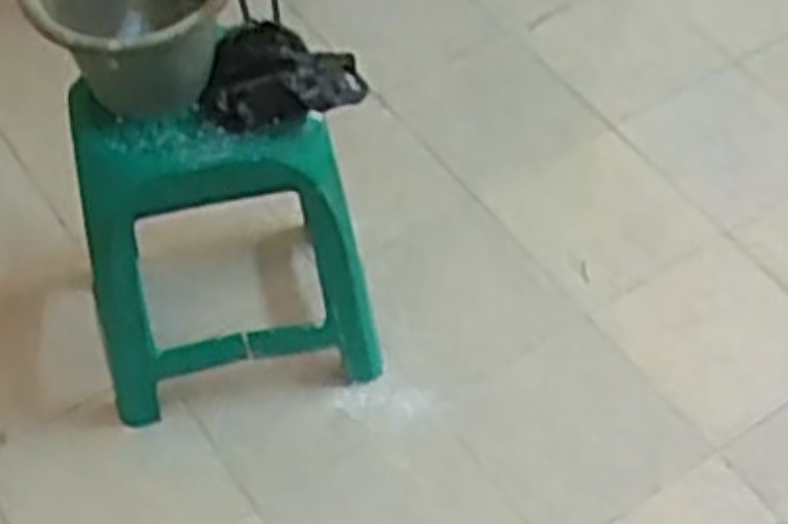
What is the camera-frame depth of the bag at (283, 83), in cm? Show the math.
Edges: (198, 101), (356, 61)
Physical size parallel to the image plane ≈ 21.1 cm
Size in pixels = √((356 - 198)² + (101 - 61)²) = 163 px
Focal length ≈ 1170 px
Distance = focal length · physical size / size in pixels = 1170 · 21.1 / 163 = 151.5 cm
